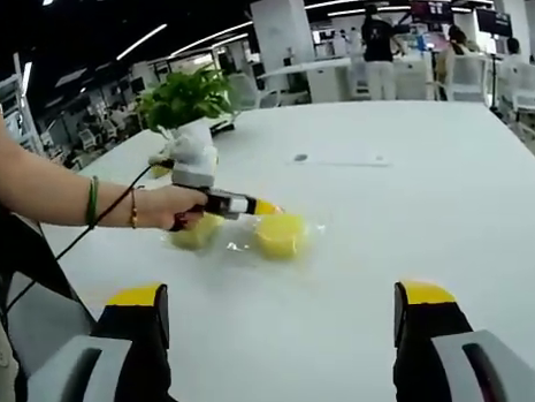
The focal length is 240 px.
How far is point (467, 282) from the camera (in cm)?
23.2
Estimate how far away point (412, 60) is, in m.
2.425
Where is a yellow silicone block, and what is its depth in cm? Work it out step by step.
Pixel: (281, 233)
Endpoints: (257, 236), (306, 236)
Apparent span = 306 - 257 = 49 px
True span ≈ 7.6 cm
Depth = focal length * true span / apparent span = 240 * 7.6 / 49 = 37.2 cm
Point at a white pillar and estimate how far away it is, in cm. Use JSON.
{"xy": [281, 16], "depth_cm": 472.6}
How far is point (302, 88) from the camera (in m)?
4.376
